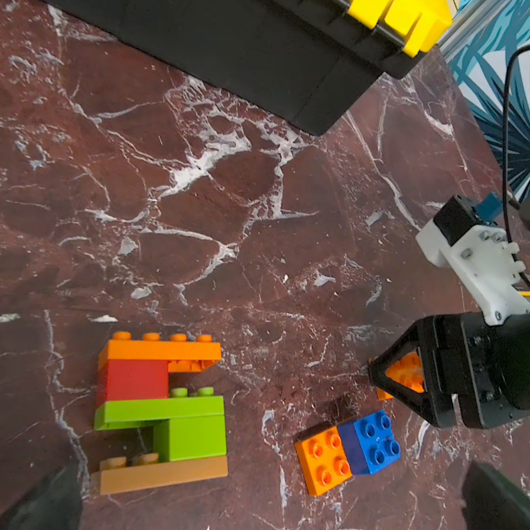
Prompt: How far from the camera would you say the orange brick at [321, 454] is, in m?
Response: 0.265 m

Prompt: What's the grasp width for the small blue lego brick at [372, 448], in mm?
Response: 36 mm

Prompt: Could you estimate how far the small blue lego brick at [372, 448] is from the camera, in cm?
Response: 26.7 cm

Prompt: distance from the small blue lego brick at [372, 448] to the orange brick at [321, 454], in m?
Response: 0.035 m

